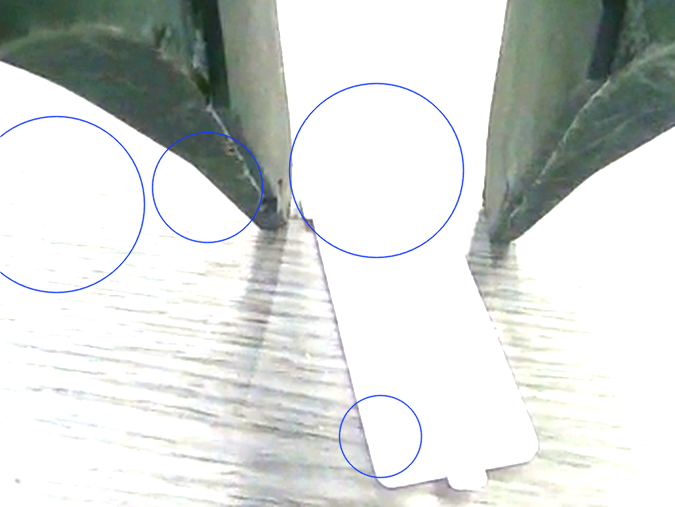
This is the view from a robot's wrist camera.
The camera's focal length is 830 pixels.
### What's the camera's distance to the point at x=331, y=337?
13.3 centimetres

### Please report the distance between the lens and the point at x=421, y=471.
11.6 centimetres

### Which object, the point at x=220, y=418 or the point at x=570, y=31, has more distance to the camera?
the point at x=220, y=418

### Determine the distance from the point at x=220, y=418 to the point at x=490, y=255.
5.5 centimetres

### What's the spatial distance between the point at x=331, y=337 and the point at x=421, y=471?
2.8 centimetres

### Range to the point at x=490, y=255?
14.5 centimetres

